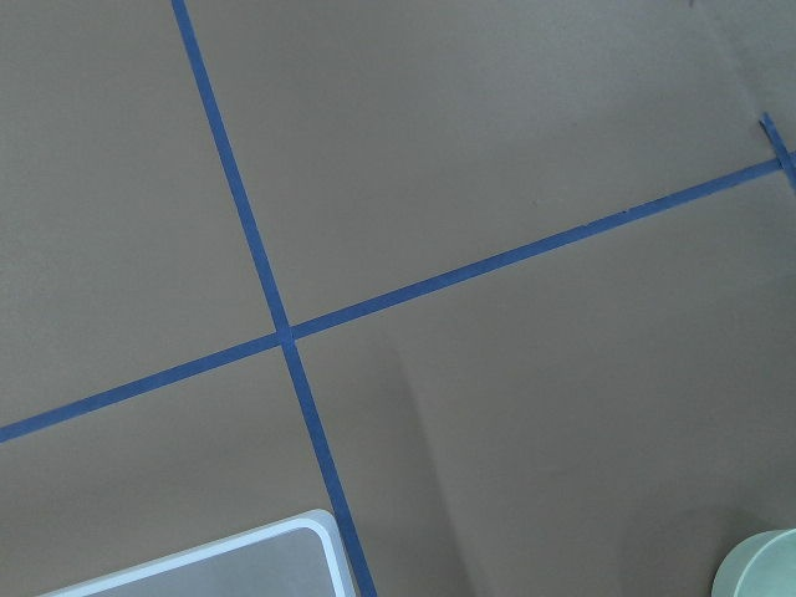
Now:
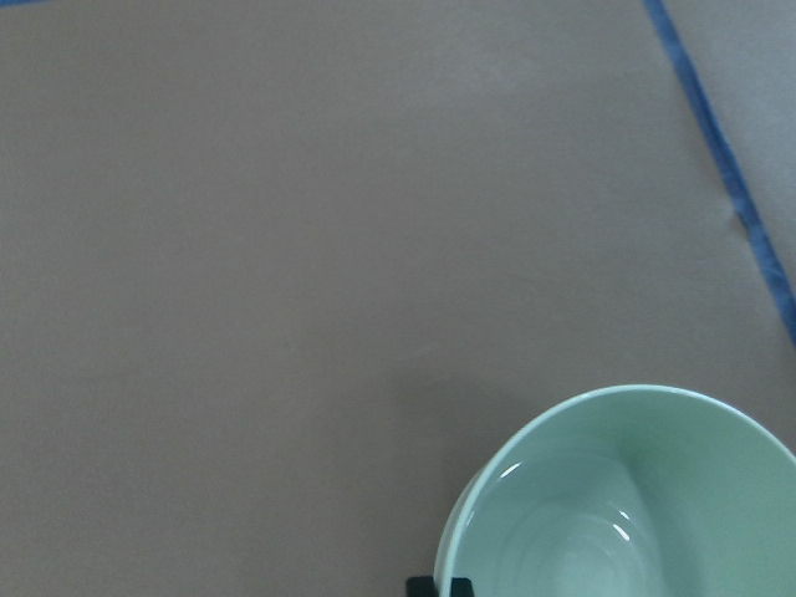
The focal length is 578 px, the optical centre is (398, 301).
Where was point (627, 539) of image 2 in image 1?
out of view
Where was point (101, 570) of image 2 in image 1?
[567, 566]
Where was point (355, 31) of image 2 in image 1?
[640, 260]
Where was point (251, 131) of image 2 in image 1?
[595, 330]
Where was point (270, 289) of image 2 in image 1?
[621, 419]
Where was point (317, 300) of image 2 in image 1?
[646, 423]
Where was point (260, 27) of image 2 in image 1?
[589, 266]
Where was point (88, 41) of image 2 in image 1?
[502, 288]
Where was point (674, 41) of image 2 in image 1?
out of view
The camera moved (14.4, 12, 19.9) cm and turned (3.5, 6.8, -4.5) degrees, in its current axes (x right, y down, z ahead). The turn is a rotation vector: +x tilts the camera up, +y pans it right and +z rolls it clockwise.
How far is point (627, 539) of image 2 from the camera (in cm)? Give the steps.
Match in image 1: out of view, so can't triangulate
Depth ≈ 20.1 cm
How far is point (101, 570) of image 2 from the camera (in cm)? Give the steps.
Match in image 1: (567, 566)
Lens distortion: small
Corrected for the turn = (567, 566) rotated by (-3.5, -6.8, 4.5) degrees = (476, 613)
Parallax in x = 476 - 101 = 375 px
Pixels from centre = 476 - 398 = 78 px
Depth = (focal length · move right - pixels from centre · move ahead) / parallax = (578 · 14.4 - 78 · 19.9) / 375 = (8323.2 - 1552.2) / 375 = 6771 / 375 = 18.1 cm
